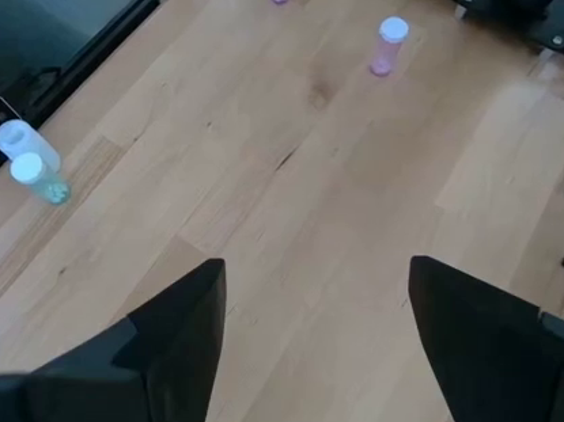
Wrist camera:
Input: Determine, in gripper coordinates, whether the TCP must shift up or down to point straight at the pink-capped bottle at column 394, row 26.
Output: Up
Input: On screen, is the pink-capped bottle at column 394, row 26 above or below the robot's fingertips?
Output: Above
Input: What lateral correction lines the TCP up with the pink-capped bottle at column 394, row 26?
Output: Right 9.9 centimetres
